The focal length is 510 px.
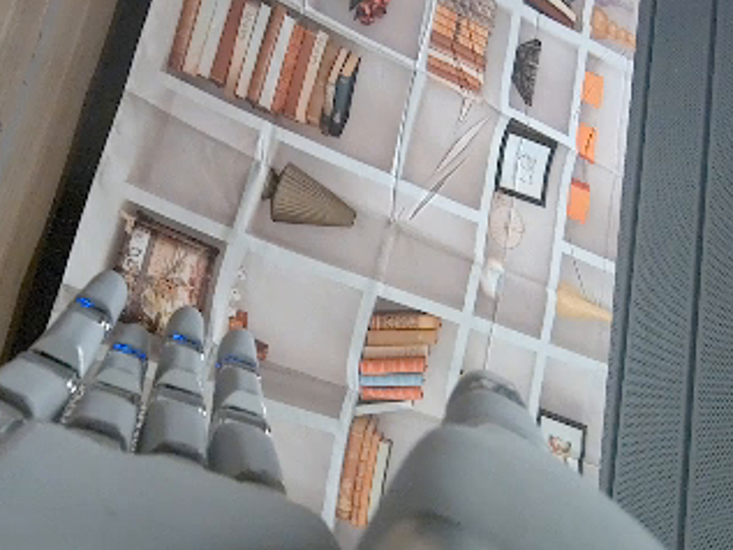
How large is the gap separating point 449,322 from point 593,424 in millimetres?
291

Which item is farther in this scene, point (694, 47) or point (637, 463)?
point (694, 47)

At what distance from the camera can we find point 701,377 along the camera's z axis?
154.5cm

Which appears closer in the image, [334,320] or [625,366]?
[334,320]

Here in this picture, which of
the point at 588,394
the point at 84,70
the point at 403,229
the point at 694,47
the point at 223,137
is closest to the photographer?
the point at 84,70

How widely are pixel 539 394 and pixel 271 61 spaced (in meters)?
0.601

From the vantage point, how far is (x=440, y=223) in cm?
81.1

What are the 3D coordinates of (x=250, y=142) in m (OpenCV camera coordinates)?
(-0.159, -0.162, 0.691)

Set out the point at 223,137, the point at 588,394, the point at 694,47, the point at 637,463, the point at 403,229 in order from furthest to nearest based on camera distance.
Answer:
the point at 694,47 → the point at 637,463 → the point at 588,394 → the point at 403,229 → the point at 223,137

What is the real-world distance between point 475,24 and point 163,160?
555 millimetres

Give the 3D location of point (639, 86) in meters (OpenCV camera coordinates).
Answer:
(0.922, -0.592, 2.111)

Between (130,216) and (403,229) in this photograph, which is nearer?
(130,216)

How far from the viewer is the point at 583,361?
0.888 metres

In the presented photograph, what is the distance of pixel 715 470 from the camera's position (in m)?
1.432

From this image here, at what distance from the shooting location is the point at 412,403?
0.734 meters

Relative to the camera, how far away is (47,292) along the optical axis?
572 mm

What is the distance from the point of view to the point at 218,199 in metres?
0.663

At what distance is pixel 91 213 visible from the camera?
57.7cm

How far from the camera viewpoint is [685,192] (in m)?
1.798

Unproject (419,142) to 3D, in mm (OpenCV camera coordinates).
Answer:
(69, -178, 820)

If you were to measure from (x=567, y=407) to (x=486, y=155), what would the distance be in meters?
0.384

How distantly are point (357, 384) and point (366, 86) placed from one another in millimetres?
400

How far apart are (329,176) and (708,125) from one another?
151.8 centimetres
